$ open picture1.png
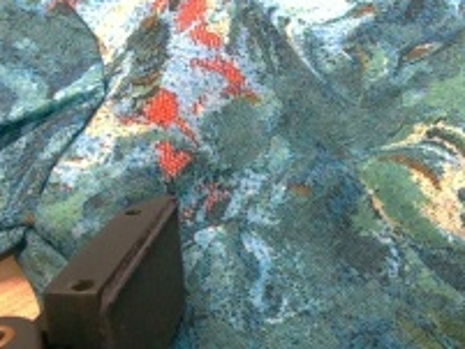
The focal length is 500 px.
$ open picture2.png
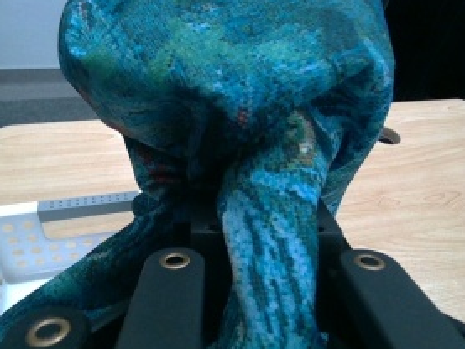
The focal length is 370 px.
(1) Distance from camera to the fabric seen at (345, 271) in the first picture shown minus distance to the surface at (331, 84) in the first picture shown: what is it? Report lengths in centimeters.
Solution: -2.9 cm
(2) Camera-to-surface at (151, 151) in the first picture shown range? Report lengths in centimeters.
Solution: 12.2 cm
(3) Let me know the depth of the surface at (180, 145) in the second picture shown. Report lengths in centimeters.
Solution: 9.3 cm
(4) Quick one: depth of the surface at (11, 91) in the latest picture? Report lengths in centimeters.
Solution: 161.6 cm
